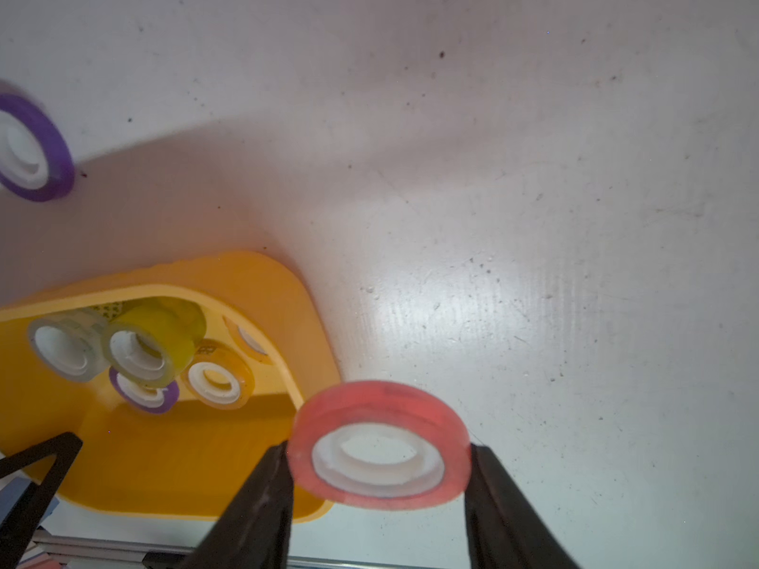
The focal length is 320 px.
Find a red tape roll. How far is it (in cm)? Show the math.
Pixel: (326, 421)
Endpoints: (291, 435), (470, 455)
Size in pixels = √((470 − 291)² + (455 − 435)²) = 180 px
True size ≈ 4.9 cm
Distance = focal length × true size / size in pixels = 320 × 4.9 / 180 = 8.7 cm
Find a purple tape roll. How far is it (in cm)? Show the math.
Pixel: (152, 401)
Endpoints: (112, 386), (177, 400)
Size in pixels = √((177 − 112)² + (400 − 386)²) = 66 px
True size ≈ 5.7 cm
Distance = focal length × true size / size in pixels = 320 × 5.7 / 66 = 27.6 cm
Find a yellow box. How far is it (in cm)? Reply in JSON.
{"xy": [168, 465], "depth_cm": 26.6}
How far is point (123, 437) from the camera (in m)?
0.28
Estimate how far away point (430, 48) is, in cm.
13.5
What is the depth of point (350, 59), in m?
0.14
